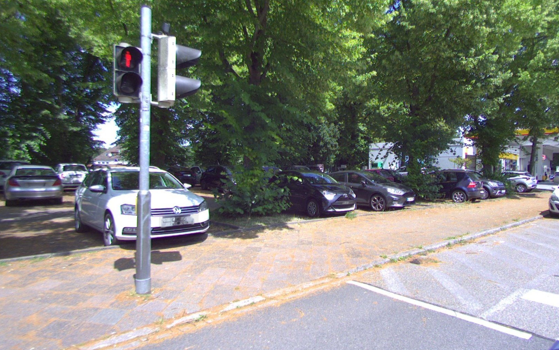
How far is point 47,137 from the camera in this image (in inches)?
961

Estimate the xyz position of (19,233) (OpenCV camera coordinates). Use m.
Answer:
(-5.99, 1.30, 8.16)

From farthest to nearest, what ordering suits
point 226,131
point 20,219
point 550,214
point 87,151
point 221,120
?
point 87,151 → point 550,214 → point 20,219 → point 221,120 → point 226,131

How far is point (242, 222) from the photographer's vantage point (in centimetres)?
799

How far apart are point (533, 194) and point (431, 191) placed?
10.5 metres

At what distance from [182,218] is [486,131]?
65.1 feet

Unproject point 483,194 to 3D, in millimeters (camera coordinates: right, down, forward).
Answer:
(10547, 979, 17177)

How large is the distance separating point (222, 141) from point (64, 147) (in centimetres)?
3192

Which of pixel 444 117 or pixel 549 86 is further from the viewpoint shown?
pixel 549 86

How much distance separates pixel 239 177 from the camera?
8290mm

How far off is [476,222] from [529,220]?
7.78 ft

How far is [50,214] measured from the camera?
10819 millimetres

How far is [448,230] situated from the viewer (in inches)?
329

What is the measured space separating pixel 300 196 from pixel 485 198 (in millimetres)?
11860

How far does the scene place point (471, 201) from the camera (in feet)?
47.3

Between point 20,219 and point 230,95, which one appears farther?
point 20,219

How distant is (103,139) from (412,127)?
28.5 metres

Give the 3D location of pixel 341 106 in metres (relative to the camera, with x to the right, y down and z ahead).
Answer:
(5.72, -6.03, 31.00)

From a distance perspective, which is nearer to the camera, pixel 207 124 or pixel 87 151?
pixel 207 124

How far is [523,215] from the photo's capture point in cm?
1111

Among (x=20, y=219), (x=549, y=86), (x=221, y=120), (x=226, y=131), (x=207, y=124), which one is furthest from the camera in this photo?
(x=549, y=86)

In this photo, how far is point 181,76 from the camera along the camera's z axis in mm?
4187

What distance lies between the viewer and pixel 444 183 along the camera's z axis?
48.7ft
